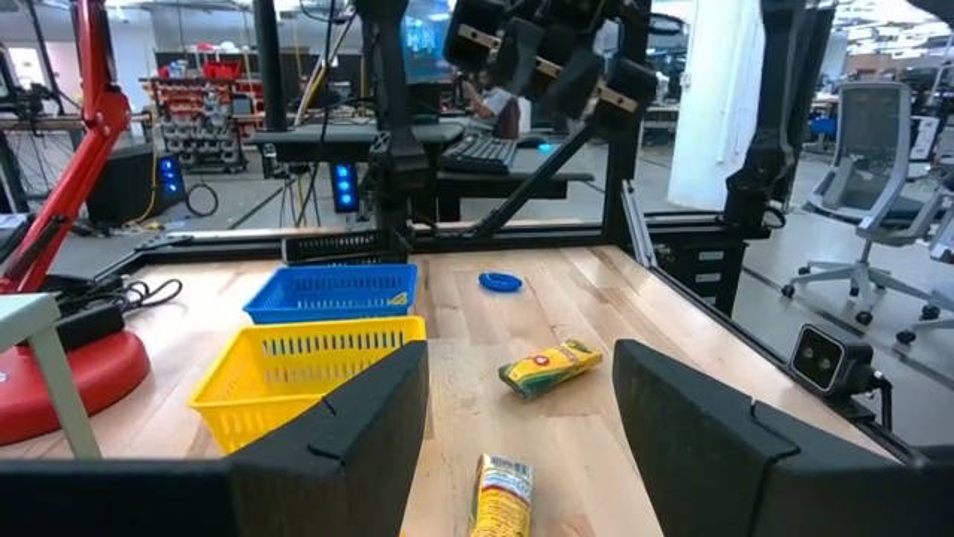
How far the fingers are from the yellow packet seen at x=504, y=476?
~204 mm
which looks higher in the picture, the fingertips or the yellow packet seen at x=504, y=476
the fingertips
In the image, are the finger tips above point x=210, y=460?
yes
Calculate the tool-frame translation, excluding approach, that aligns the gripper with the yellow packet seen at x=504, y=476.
3 mm to the right / 156 mm down
